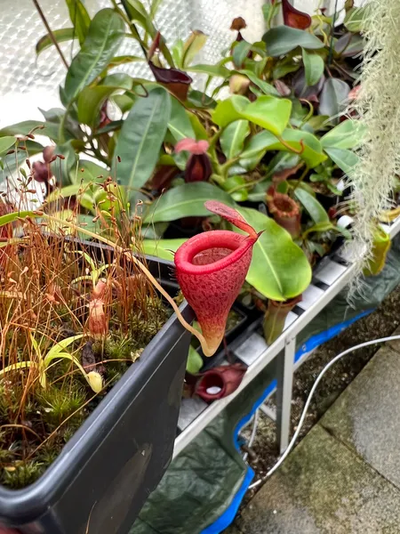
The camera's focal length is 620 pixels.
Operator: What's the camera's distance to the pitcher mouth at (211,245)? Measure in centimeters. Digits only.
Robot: 43.7
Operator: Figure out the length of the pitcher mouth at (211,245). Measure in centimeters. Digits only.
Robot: 5.7
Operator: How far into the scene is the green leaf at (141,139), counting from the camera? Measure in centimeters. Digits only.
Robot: 65.3
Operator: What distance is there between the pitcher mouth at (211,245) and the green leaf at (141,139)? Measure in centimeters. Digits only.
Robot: 25.6
